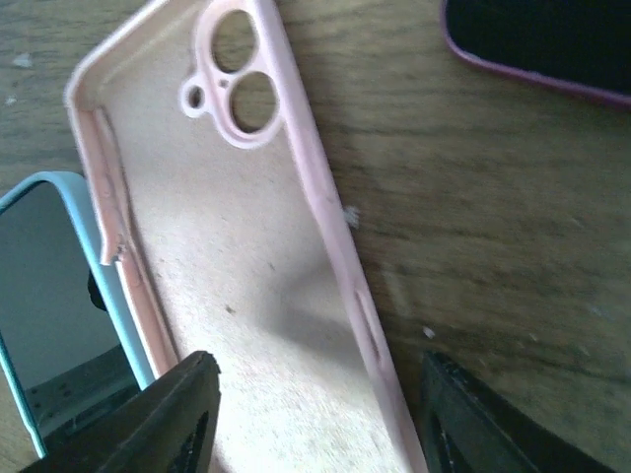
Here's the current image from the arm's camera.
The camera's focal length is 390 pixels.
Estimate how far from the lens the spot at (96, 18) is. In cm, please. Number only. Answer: 12.6
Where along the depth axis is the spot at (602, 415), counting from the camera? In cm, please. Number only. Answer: 8.3
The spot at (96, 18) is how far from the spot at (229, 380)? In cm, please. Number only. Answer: 12.8
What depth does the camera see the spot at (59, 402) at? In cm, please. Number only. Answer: 15.1
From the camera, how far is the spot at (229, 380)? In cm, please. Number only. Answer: 12.5
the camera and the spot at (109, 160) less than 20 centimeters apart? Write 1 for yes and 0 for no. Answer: 1
